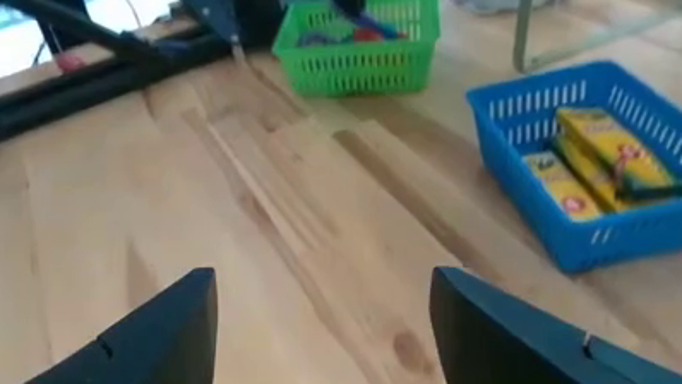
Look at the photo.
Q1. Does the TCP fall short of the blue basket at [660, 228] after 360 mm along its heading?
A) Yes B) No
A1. B)

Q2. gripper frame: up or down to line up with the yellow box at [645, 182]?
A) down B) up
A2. A)

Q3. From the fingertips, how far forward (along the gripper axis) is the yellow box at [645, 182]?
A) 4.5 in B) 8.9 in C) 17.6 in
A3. B)

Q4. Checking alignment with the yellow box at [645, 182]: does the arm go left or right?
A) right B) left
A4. A)

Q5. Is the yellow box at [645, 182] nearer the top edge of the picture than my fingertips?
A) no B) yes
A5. B)

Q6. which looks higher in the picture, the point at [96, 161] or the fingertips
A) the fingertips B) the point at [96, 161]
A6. B)

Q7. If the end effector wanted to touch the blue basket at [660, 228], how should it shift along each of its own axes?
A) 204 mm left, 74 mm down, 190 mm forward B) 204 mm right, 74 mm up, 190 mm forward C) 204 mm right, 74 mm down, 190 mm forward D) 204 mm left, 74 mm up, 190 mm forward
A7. C)

